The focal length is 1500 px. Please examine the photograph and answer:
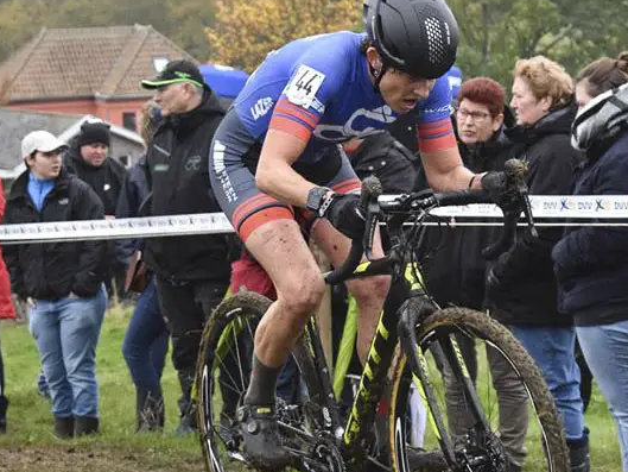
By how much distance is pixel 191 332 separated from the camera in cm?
1048

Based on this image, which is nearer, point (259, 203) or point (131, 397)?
point (259, 203)

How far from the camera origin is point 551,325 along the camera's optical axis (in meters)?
8.58

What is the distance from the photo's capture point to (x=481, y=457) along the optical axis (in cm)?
526

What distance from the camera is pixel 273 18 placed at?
7131 cm

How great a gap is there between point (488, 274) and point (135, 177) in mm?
4303

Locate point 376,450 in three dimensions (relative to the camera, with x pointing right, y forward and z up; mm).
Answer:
(253, 6041, -860)

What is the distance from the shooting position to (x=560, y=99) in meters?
8.71

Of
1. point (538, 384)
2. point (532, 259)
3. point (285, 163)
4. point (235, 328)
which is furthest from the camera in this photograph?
point (532, 259)

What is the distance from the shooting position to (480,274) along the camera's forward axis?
9.05 meters

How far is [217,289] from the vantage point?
10.4 m

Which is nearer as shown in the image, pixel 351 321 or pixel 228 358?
pixel 228 358

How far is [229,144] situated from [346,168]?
57cm

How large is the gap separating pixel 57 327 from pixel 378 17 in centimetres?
675

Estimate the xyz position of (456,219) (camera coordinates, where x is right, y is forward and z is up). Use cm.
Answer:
(87, 916, 10)

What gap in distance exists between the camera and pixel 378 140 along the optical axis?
947 centimetres

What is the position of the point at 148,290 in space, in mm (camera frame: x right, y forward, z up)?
(-1258, 11535, -417)

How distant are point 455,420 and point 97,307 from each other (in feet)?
22.3

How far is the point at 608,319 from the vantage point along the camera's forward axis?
7602 mm

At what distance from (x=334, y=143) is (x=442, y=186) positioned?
0.49m

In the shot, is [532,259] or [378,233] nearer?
[378,233]

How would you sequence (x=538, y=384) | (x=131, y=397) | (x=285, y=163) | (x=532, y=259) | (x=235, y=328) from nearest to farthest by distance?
(x=538, y=384) → (x=285, y=163) → (x=235, y=328) → (x=532, y=259) → (x=131, y=397)

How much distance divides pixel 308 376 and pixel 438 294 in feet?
9.44
